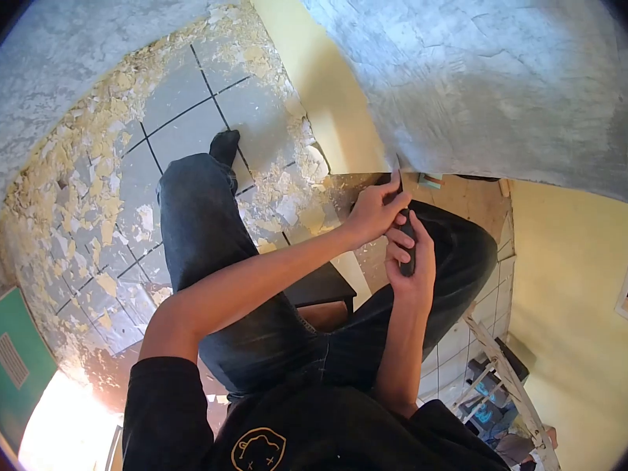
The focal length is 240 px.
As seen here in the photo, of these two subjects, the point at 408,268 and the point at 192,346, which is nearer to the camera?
the point at 192,346

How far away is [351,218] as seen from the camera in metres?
0.33

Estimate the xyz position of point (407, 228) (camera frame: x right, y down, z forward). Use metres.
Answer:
(0.135, -0.011, 0.333)

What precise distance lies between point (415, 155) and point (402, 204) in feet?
0.27

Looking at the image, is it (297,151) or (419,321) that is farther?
(297,151)

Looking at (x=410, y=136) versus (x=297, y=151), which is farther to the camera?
(x=297, y=151)

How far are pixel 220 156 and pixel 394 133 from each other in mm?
565

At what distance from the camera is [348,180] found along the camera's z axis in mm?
850

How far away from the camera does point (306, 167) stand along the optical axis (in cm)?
80.7

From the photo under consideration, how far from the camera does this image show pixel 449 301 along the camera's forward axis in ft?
1.30

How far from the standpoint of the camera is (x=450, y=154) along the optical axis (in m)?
0.27

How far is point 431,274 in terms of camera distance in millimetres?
301

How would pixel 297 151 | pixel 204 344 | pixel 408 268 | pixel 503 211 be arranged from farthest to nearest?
1. pixel 503 211
2. pixel 297 151
3. pixel 204 344
4. pixel 408 268

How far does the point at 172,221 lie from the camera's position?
0.25 metres

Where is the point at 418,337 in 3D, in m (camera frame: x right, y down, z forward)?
(0.158, 0.154, 0.316)

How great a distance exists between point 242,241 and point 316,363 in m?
0.26

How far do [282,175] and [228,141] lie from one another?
0.718ft

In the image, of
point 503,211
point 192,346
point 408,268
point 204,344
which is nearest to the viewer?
point 192,346

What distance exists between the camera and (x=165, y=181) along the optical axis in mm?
249

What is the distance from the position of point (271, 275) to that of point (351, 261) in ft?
2.09

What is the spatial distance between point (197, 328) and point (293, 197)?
25.09 inches

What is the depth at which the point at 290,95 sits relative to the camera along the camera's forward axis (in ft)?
2.38

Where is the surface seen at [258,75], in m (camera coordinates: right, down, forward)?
(-0.191, -0.553, 0.685)
